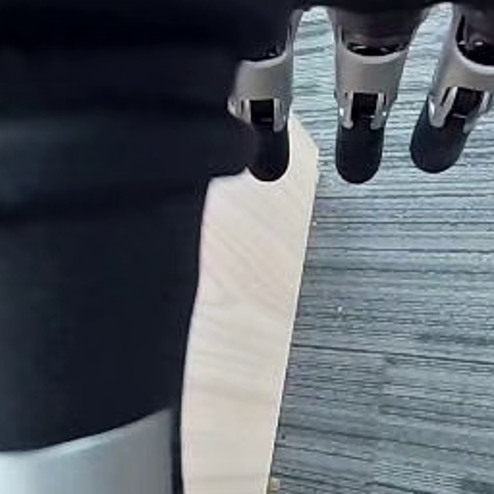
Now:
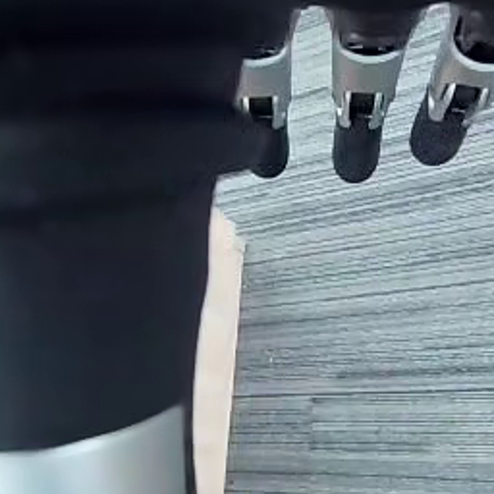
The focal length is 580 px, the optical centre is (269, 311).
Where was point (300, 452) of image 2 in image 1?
[368, 414]
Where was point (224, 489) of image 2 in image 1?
[274, 443]
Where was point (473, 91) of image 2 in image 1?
on the gripper
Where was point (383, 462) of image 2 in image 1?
[464, 435]
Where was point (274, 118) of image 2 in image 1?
on the gripper
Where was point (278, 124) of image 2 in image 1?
on the gripper
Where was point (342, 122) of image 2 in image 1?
on the gripper
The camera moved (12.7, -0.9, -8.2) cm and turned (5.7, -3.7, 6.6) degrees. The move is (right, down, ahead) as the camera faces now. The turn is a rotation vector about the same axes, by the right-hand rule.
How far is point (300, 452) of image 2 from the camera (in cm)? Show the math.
Same point in image 1: (368, 414)
Lens distortion: small
Without the rotation = (368, 414) rotated by (-5.7, 3.7, -6.6) degrees = (425, 462)
Parallax in x = 425 - 300 = 125 px
Pixels from centre = 425 - 269 = 156 px
Depth = (focal length * move right - pixels from centre * move ahead) / parallax = (580 * 12.7 - 156 * (-8.2)) / 125 = (7366 - (-1279.2)) / 125 = 8645.2 / 125 = 69.2 cm
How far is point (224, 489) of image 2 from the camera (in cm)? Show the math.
Same point in image 1: (274, 443)
Lens distortion: small
Without the rotation = (274, 443) rotated by (-5.7, 3.7, -6.6) degrees = (331, 502)
Parallax in x = 331 - 224 = 107 px
Pixels from centre = 331 - 269 = 62 px
Depth = (focal length * move right - pixels from centre * move ahead) / parallax = (580 * 12.7 - 62 * (-8.2)) / 107 = (7366 - (-508.4)) / 107 = 7874.4 / 107 = 73.6 cm
